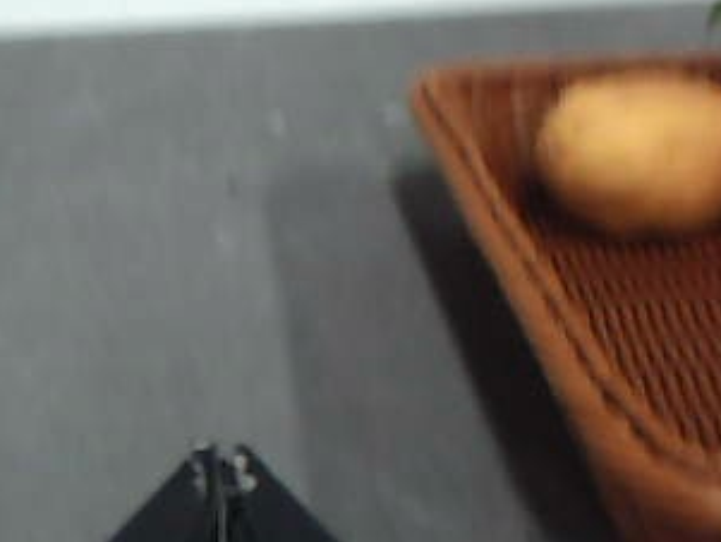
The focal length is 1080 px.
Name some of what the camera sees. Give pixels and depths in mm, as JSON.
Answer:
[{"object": "wicker basket", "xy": [683, 500], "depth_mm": 234}]

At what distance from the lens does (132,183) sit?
19.53 inches

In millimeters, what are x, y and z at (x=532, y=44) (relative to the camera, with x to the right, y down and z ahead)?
(105, -140, 693)

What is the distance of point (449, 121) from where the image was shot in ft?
1.325

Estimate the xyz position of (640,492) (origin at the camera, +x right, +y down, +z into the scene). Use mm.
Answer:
(58, 47, 240)

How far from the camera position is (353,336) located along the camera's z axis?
1.281 feet

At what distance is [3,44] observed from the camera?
2.269 ft

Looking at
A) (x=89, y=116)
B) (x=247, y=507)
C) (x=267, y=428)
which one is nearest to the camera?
(x=247, y=507)

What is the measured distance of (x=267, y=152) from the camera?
1.740 feet

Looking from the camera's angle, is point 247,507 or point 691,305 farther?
point 691,305

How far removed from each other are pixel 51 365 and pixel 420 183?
20.3cm

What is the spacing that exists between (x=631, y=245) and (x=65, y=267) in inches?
8.68

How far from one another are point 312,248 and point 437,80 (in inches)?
3.34

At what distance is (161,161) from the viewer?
0.519m

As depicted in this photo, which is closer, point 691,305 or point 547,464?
point 547,464

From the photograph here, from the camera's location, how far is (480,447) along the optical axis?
0.339 meters

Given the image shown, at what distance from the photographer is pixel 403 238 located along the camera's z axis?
0.455 metres

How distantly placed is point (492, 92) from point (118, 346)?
18.8 centimetres
